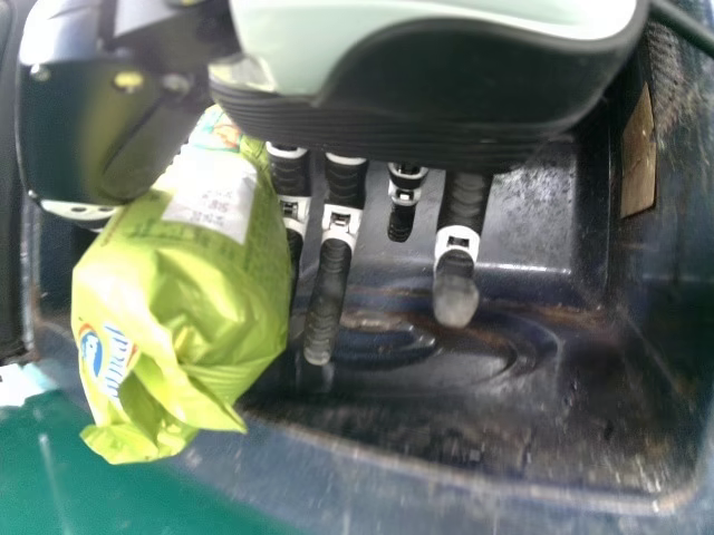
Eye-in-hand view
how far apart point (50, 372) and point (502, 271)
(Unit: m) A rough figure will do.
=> That's roughly 0.34 m.
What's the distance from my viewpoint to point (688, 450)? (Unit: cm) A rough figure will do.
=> Looks like 8 cm.
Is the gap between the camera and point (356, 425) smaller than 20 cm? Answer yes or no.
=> Yes
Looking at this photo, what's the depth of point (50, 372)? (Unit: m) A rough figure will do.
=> I'd estimate 0.17 m.
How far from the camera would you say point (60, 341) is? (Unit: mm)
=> 167 mm.
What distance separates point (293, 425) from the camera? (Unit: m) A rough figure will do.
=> Approximately 0.12 m.
